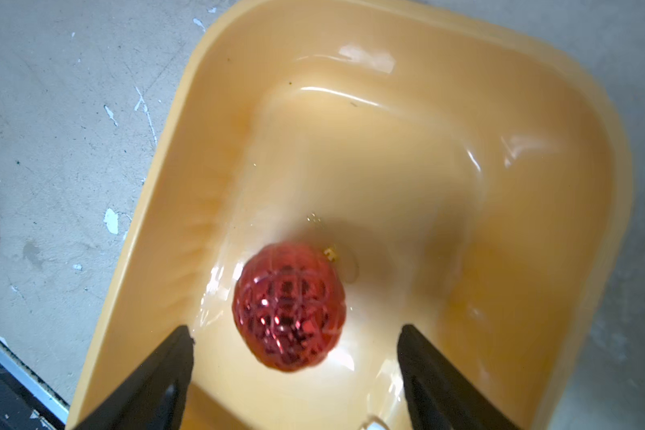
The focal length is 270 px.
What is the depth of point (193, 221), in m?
0.162
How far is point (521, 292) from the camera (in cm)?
10.4
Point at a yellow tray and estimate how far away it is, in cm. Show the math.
Position in the image: (537, 122)
Edges: (146, 180), (589, 328)
Size in pixels = √((589 − 146)² + (328 − 180)²) = 467 px
Real size ≈ 16.9 cm
Distance = focal length × real size / size in pixels = 270 × 16.9 / 467 = 9.8 cm
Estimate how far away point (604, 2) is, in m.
0.144
